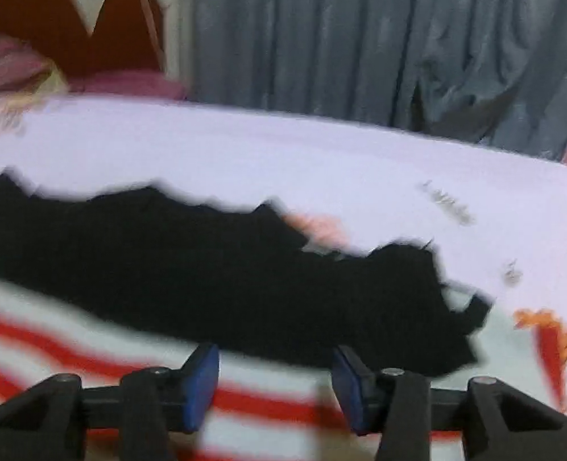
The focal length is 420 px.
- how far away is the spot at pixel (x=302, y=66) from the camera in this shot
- 139.7 centimeters
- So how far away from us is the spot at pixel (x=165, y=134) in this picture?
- 41.5 centimeters
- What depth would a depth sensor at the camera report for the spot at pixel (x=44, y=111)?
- 46.9 centimeters
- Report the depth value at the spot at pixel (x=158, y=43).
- 146.3 centimeters
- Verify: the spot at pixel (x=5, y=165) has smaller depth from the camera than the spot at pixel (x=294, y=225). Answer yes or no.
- no
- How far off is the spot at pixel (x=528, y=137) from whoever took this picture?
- 123.7 centimeters
